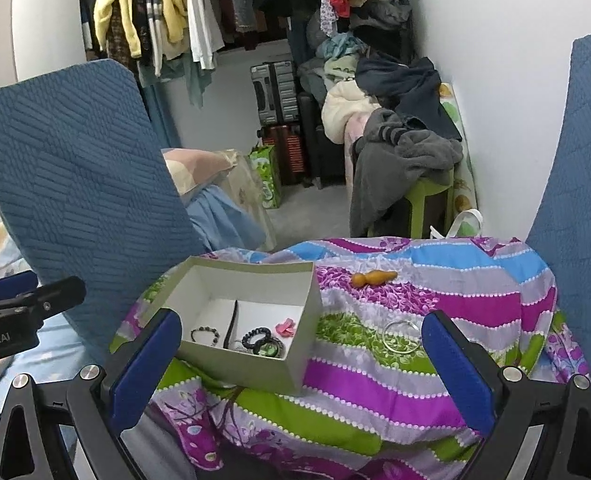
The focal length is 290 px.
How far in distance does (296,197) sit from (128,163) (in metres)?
1.427

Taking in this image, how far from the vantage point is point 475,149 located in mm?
872

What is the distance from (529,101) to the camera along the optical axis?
0.461 m

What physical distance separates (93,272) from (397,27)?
1.808 metres

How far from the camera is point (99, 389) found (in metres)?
0.063

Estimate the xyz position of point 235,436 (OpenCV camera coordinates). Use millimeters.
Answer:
(-86, 282, 339)

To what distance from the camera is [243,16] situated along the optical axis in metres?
1.060

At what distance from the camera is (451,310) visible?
43.9 centimetres

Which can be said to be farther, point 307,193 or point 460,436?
point 307,193

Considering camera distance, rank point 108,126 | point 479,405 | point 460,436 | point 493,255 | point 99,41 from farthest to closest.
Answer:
point 99,41, point 493,255, point 108,126, point 460,436, point 479,405

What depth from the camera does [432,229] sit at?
2.791 ft

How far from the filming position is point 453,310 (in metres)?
0.441

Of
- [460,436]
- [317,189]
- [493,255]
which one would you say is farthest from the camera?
[317,189]

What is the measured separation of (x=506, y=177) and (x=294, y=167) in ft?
4.591

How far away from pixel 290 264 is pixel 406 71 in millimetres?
1079

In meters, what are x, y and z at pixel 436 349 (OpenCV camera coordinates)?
(0.054, 0.043, 0.097)

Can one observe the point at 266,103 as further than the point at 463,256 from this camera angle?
Yes

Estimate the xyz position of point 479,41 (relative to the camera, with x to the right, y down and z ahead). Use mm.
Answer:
(593, -631, 621)

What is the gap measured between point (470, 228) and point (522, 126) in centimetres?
41.7

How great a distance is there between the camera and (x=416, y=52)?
4.426 ft

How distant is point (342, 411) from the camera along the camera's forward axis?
337 mm

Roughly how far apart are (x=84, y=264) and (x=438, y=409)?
53.3 centimetres

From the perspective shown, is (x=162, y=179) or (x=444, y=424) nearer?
(x=444, y=424)
